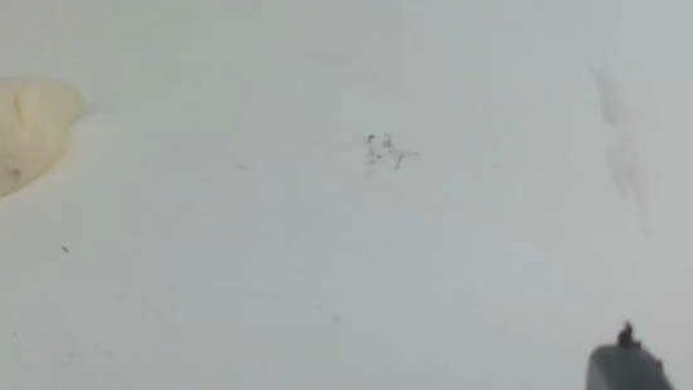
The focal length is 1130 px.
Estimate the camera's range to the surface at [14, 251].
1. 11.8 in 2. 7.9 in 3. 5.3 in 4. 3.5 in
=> 1
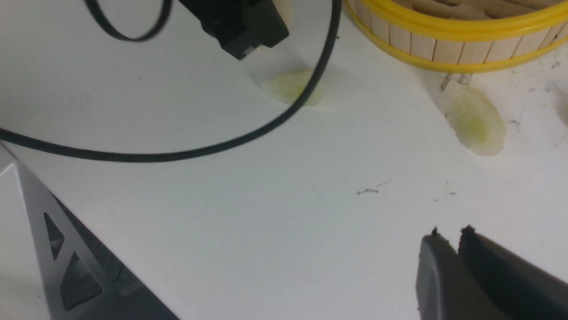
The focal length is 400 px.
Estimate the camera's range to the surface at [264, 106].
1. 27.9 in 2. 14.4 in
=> 2
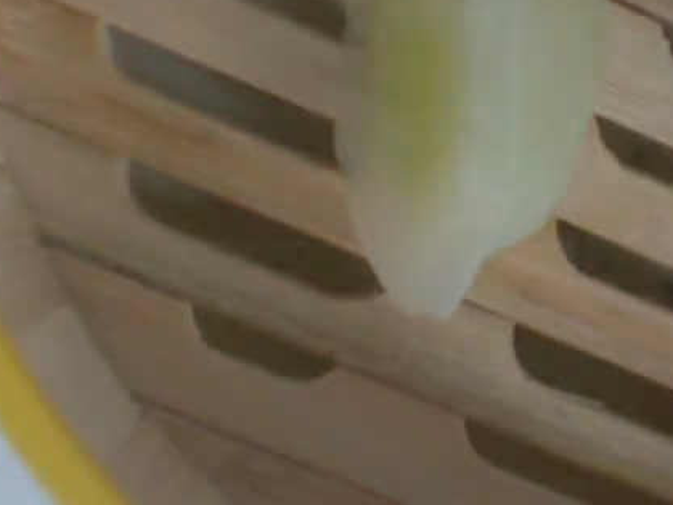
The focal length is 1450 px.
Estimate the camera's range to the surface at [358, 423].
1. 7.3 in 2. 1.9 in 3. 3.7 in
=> 1
